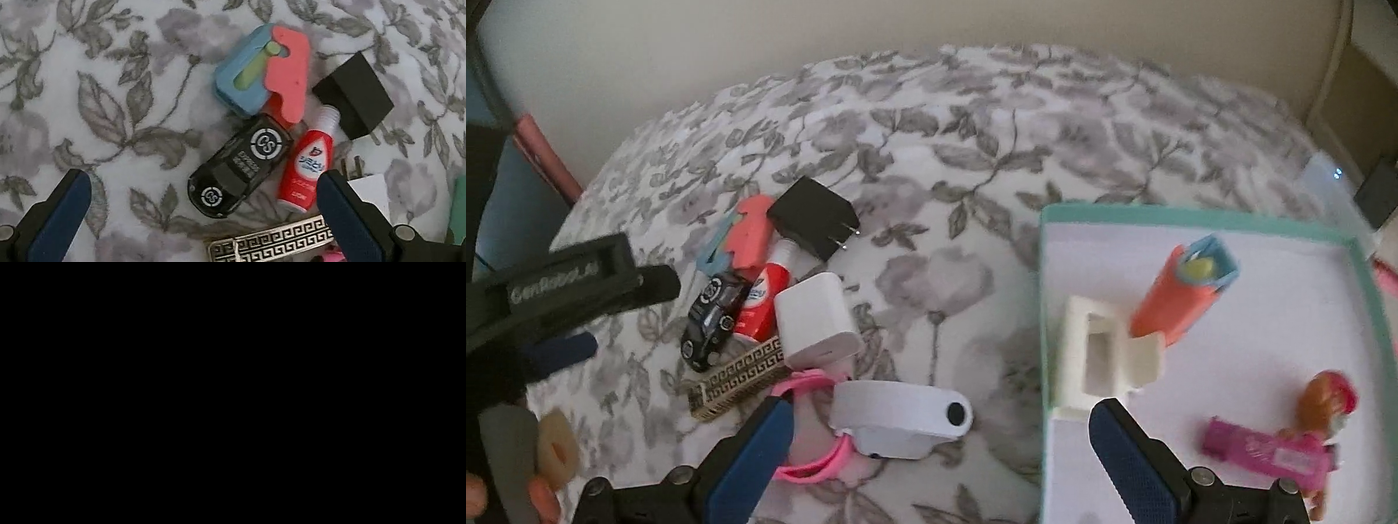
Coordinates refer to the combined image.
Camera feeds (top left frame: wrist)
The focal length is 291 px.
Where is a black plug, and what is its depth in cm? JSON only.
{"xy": [354, 96], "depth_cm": 17.3}
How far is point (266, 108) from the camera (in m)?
0.179
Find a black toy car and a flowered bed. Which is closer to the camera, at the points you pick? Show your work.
Black toy car: at (239, 171), depth ~ 15.1 cm
Flowered bed: at (23, 32), depth ~ 19.7 cm
Compare the depths: 15.1 < 19.7
Answer: black toy car
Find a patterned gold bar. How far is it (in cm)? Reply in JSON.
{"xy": [270, 243], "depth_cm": 14.6}
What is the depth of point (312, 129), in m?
0.177
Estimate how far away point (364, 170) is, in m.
0.181
